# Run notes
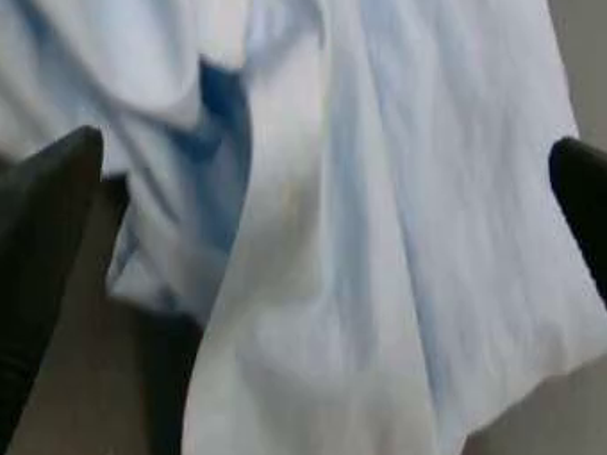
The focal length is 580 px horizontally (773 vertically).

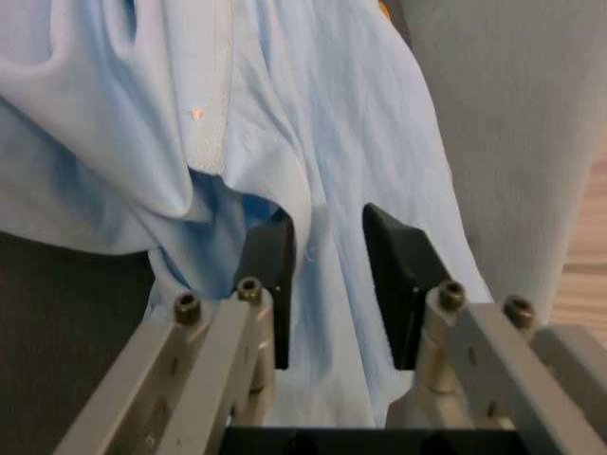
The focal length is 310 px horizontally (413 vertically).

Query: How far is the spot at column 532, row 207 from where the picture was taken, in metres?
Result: about 0.336 m
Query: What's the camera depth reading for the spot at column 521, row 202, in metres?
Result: about 0.343 m
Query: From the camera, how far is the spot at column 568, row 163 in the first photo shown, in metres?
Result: about 0.121 m
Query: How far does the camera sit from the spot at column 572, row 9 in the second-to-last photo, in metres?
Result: about 0.510 m
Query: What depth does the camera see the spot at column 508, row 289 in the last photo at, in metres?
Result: about 0.330 m
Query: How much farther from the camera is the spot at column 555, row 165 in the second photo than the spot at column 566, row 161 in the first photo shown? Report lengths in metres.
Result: 0.215 m
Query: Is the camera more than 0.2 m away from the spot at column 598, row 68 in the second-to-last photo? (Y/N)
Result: Y
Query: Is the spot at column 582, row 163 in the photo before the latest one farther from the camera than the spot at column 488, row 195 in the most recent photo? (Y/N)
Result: N
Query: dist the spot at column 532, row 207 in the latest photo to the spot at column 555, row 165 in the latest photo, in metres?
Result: about 0.043 m
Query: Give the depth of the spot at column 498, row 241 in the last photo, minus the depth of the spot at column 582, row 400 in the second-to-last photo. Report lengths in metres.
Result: -0.062 m
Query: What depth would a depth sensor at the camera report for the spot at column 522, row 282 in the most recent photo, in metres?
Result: about 0.325 m
